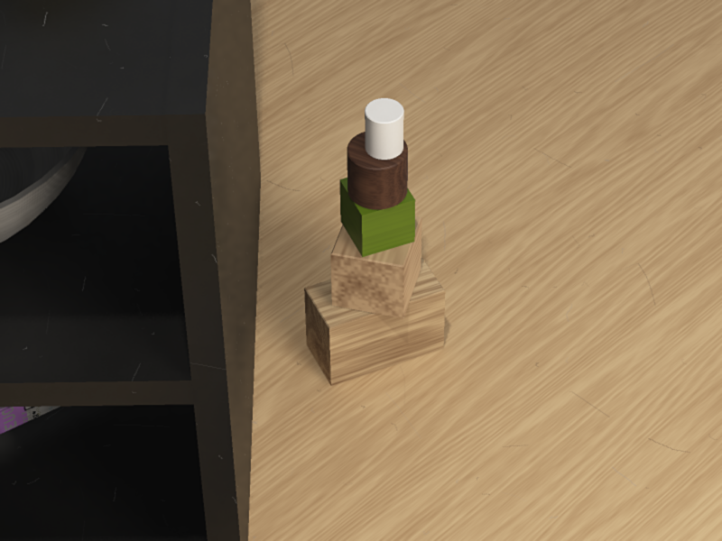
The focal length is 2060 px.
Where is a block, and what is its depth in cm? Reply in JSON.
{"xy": [370, 334], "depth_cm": 104.2}
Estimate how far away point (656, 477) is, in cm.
101.1
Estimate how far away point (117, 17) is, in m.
0.788
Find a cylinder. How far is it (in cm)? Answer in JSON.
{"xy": [384, 128], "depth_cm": 96.2}
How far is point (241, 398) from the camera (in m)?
0.946
